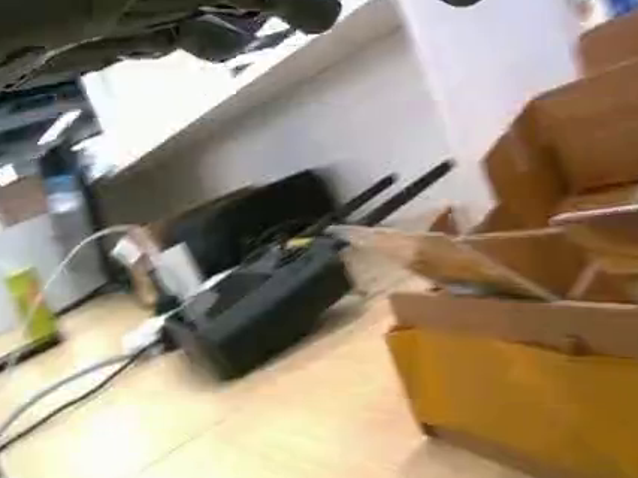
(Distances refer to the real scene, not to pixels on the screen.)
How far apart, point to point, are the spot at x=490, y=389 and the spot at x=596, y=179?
Around 5.0 in

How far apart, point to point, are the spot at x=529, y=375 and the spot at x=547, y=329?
Around 0.9 in

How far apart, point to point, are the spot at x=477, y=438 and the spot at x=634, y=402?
Around 3.3 in

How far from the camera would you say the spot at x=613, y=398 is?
Around 7.0 in

